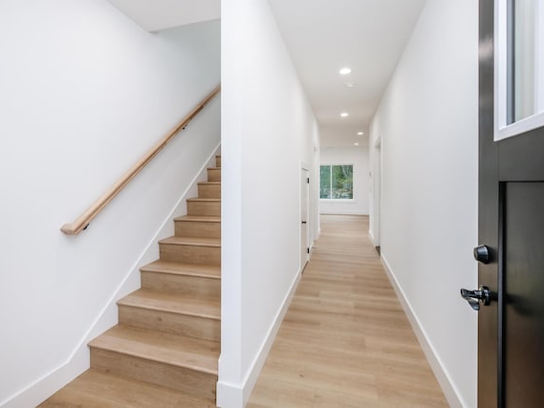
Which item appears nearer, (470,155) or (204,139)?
(470,155)

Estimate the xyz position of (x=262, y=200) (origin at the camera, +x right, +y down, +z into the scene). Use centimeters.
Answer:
(-7, -3, 203)

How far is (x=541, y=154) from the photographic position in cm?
68

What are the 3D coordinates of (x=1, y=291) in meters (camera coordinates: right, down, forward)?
(-1.38, 0.45, 1.42)

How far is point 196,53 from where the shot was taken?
3.22m

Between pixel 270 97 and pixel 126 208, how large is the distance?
1450 millimetres

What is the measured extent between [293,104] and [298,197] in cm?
113

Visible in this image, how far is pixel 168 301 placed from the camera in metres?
2.17

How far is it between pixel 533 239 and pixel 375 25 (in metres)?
2.43

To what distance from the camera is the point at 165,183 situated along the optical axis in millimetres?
2770

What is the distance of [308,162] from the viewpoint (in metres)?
4.66

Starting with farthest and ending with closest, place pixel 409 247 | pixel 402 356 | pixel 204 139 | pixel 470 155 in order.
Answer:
pixel 204 139
pixel 409 247
pixel 402 356
pixel 470 155

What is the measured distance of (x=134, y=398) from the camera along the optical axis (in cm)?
166

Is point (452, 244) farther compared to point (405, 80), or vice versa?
point (405, 80)

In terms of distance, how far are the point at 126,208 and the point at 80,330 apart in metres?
0.90

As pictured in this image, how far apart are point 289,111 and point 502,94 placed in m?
2.38

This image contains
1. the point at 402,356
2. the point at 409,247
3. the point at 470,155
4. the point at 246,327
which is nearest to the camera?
the point at 470,155

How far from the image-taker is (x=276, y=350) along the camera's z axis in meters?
2.21

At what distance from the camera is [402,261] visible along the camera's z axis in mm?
3046

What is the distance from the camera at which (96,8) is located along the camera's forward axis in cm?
194

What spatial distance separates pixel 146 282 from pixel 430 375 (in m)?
2.21

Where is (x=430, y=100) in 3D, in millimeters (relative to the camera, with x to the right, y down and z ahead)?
(1117, -728, 2034)

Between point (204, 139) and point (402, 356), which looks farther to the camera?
point (204, 139)
